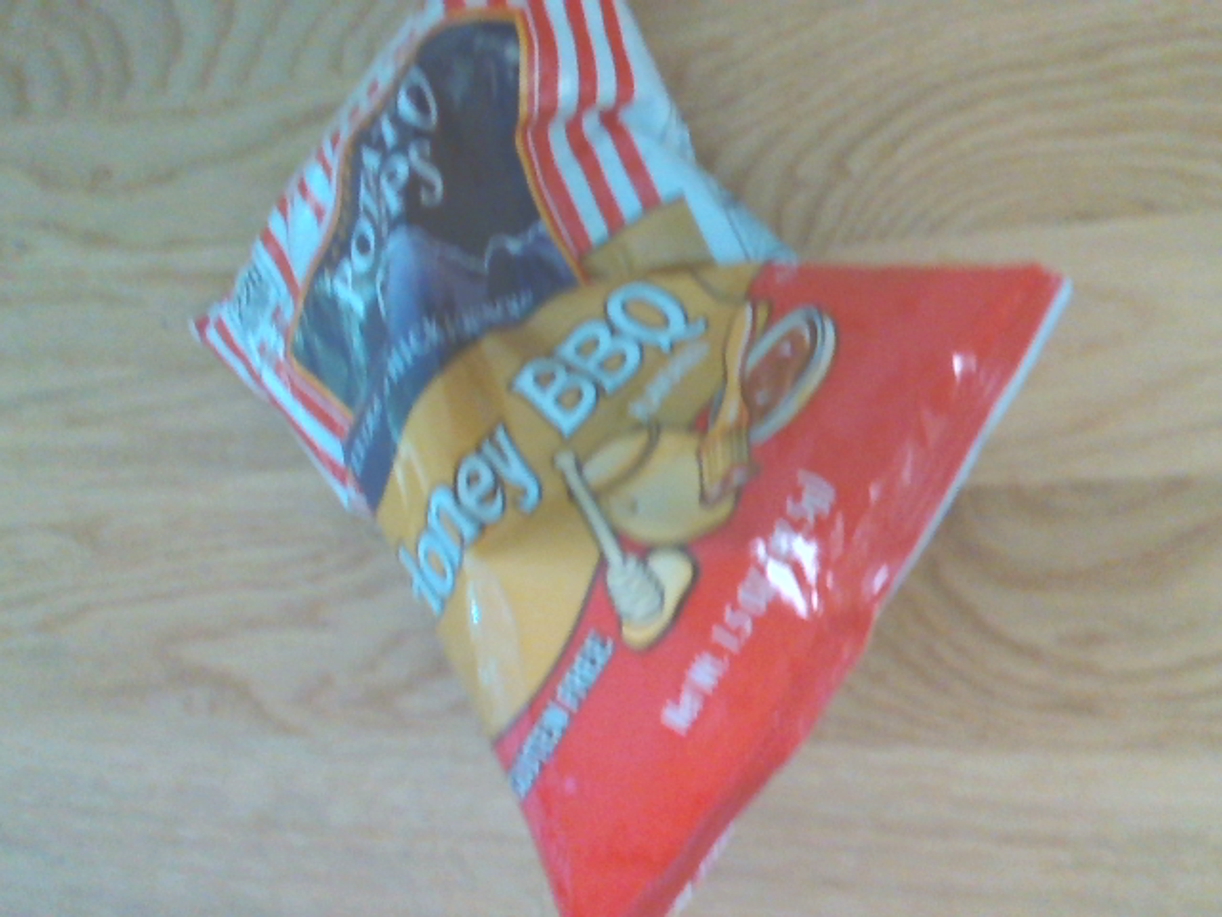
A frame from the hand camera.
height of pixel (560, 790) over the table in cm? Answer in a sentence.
Relative to the table, the height of pixel (560, 790) is 7.4 centimetres.
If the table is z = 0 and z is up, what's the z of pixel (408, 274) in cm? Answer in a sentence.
Relative to the table, the height of pixel (408, 274) is 6.2 centimetres.
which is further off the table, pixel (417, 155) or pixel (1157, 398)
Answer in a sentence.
Of pixel (417, 155) and pixel (1157, 398), pixel (417, 155) is higher.
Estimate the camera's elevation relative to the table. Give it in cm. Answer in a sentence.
The camera is 24.6 centimetres above the table.
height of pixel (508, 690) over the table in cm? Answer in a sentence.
Relative to the table, the height of pixel (508, 690) is 7.2 centimetres.
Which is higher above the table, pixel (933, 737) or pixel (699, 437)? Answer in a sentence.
Of pixel (933, 737) and pixel (699, 437), pixel (699, 437) is higher.
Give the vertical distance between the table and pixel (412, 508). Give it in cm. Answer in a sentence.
Relative to the table, the height of pixel (412, 508) is 6.2 centimetres.
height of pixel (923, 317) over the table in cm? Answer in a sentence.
Relative to the table, the height of pixel (923, 317) is 5.8 centimetres.
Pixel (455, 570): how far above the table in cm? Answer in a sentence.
Relative to the table, the height of pixel (455, 570) is 6.9 centimetres.
